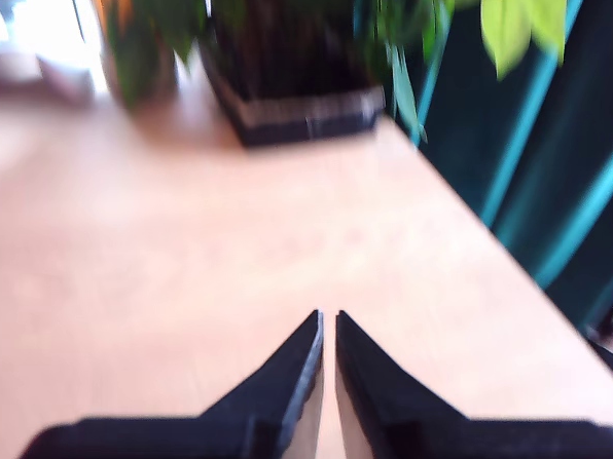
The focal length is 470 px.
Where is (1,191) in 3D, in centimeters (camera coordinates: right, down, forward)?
(-20.5, -2.6, 32.3)

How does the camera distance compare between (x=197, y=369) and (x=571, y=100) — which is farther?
(x=571, y=100)

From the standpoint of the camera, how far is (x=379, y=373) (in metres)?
0.093

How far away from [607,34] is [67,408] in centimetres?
58.6

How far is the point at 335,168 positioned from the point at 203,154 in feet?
0.346

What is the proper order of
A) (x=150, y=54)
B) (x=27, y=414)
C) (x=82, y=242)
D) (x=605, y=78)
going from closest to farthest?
(x=27, y=414), (x=82, y=242), (x=150, y=54), (x=605, y=78)

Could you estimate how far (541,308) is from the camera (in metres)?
0.276

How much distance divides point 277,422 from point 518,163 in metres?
0.623

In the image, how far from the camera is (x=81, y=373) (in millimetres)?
228

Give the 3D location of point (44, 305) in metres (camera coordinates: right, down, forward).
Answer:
(-0.139, 0.041, 0.256)

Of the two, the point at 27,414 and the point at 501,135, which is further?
the point at 501,135

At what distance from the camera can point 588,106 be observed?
546 mm

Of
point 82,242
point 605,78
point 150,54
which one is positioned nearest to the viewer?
point 82,242

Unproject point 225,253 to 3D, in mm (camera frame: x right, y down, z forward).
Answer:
(-50, 15, 294)

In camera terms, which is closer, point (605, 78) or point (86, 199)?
point (86, 199)

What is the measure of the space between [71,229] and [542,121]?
20.81 inches

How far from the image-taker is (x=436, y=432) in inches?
2.17

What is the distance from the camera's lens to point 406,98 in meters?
0.446

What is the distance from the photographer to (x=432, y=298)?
0.277 metres

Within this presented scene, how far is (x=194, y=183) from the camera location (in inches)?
13.56

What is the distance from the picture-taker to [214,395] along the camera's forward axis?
224 millimetres

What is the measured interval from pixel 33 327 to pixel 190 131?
0.671ft

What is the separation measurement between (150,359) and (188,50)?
258 mm
